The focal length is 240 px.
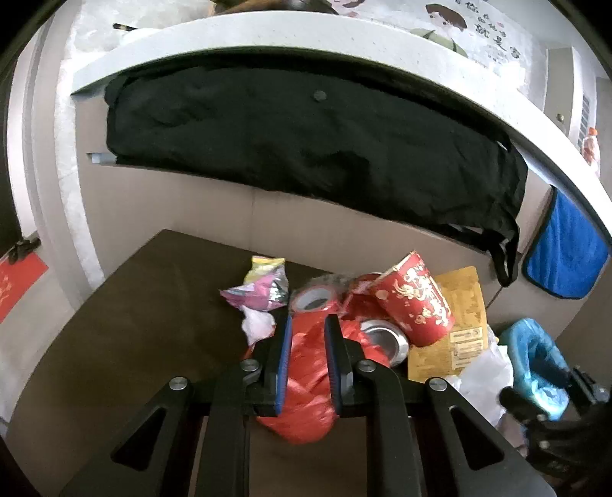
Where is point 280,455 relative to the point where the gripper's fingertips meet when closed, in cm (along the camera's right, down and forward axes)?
(-2.1, 12.0, 0.5)

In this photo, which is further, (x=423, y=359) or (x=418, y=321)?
(x=423, y=359)

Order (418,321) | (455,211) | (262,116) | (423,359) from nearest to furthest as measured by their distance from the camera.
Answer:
1. (418,321)
2. (423,359)
3. (262,116)
4. (455,211)

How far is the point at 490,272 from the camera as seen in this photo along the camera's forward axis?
296 millimetres

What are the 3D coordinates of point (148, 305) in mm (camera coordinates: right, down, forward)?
(-181, 55, 222)

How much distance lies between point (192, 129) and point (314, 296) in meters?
0.266

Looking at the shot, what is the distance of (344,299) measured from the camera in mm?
250

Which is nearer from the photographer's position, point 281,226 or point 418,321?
point 418,321

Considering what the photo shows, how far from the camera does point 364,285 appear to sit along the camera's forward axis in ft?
0.805

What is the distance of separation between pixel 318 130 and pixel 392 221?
0.149 meters

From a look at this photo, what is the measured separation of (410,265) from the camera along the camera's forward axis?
18.7cm

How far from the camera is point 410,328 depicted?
0.191m

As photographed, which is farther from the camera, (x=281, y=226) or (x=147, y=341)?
(x=281, y=226)

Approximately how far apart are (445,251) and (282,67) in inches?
12.71

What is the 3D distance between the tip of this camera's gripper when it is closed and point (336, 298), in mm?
123

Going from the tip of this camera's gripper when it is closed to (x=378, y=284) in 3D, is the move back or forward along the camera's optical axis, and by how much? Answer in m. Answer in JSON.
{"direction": "forward", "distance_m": 0.063}

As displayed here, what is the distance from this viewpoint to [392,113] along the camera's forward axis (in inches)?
8.33

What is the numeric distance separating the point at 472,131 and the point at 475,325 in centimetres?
23.1

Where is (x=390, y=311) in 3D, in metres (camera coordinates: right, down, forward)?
(0.075, 0.047, 0.197)

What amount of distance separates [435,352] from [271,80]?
350 mm

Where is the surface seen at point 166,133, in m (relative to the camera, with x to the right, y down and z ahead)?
(-0.200, -0.176, 0.257)

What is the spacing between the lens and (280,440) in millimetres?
146

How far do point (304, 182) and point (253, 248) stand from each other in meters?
0.139

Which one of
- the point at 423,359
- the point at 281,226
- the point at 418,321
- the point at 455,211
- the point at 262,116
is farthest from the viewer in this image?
the point at 281,226

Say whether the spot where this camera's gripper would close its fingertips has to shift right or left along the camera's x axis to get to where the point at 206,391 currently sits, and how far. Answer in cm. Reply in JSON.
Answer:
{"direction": "left", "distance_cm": 3.5}

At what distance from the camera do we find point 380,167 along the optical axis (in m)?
0.241

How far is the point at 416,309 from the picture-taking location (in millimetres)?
183
